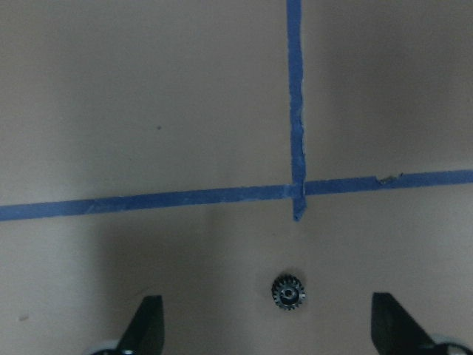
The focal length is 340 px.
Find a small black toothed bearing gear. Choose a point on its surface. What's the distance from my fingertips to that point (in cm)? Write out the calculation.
Where the fingertips would meet: pixel (265, 301), depth ~ 16.0 cm
Small black toothed bearing gear: pixel (288, 291), depth ~ 23.8 cm
Forward = object depth - fingertip depth = 23.8 - 16.0 = 7.8 cm
Right of the fingertips ~ 2.2 cm
Down from the fingertips ~ 2.1 cm
Distance = sqrt(forward**2 + right**2 + down**2) = sqrt(7.8**2 + 2.2**2 + 2.1**2) = 8.4 cm
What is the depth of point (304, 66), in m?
0.230
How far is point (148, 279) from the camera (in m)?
0.236
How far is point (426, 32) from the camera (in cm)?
23.4
